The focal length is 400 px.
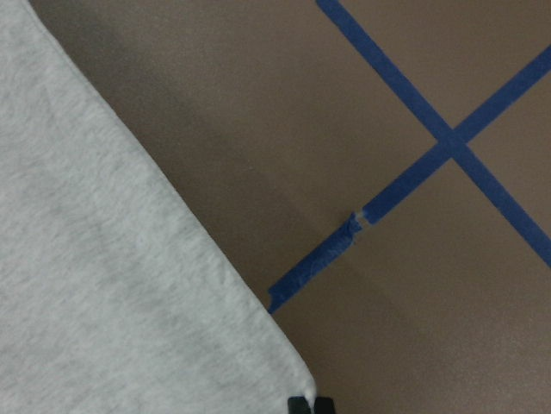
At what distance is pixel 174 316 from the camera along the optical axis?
6.86 inches

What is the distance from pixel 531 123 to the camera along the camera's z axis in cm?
20.4

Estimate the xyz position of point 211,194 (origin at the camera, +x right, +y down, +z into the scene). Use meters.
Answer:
(-0.032, -0.005, 0.194)

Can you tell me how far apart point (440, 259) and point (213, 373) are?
0.118m

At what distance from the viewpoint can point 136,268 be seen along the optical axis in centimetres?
17.9

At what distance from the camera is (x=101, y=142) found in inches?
7.23

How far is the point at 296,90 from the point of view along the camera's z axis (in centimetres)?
20.3

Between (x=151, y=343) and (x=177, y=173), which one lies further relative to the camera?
(x=177, y=173)

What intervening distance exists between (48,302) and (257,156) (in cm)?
11.7

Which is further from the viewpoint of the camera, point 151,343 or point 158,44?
point 158,44

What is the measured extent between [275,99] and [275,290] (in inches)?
3.73

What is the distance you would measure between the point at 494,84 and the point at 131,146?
18.4 centimetres

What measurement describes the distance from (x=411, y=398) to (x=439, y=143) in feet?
0.406

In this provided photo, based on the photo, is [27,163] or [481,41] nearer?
[27,163]

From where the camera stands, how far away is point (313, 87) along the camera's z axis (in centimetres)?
20.3

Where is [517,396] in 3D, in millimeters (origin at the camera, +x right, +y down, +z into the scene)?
(115, 90, 188)

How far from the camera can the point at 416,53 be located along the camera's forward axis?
0.679 ft

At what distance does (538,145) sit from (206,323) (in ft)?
0.609

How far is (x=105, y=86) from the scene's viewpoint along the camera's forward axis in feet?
0.657

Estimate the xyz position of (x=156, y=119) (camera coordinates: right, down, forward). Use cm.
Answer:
(-6.0, -4.3, 19.9)

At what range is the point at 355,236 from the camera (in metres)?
0.194
